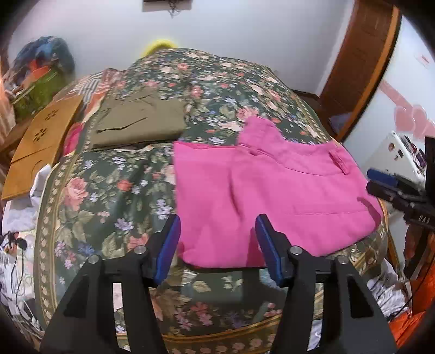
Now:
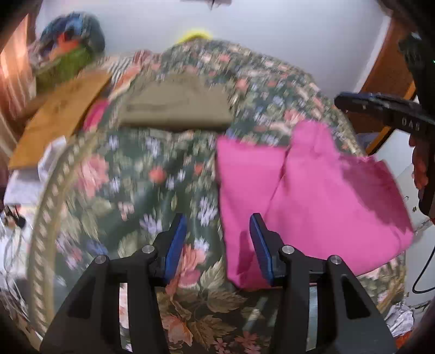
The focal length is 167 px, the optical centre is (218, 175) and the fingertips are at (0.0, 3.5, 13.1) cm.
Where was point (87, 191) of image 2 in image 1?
[73, 206]
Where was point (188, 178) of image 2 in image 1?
[149, 183]
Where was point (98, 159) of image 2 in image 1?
[78, 179]
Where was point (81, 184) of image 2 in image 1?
[68, 201]
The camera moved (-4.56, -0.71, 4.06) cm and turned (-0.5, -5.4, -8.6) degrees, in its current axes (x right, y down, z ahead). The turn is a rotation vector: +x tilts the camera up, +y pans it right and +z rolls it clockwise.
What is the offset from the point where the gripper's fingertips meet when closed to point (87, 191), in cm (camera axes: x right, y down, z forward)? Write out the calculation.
In image 1: (73, 206)
Lens distortion: too large to triangulate
Estimated depth ≈ 15.4 cm
Right of the camera ≈ -15.7 cm
Down from the camera ≈ 1.9 cm
From the fingertips = (right, down, depth) - fingertips = (-15.7, 1.9, 15.4) - (0.0, 3.5, 13.1) = (-15.7, -1.6, 2.3) cm
Between the fingers? no
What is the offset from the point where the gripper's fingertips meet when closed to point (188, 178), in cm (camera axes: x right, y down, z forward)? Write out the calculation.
In image 1: (149, 183)
Lens distortion: too large to triangulate
Estimated depth ≈ 21.3 cm
Right of the camera = (x - centre x) × depth / focal length = (188 - 218) × 21.3 / 167 = -3.8 cm
Down from the camera = (y - centre y) × depth / focal length = (178 - 175) × 21.3 / 167 = 0.4 cm
From the fingertips = (right, down, depth) - fingertips = (-3.8, 0.4, 21.3) - (0.0, 3.5, 13.1) = (-3.8, -3.1, 8.2) cm
Between the fingers? no
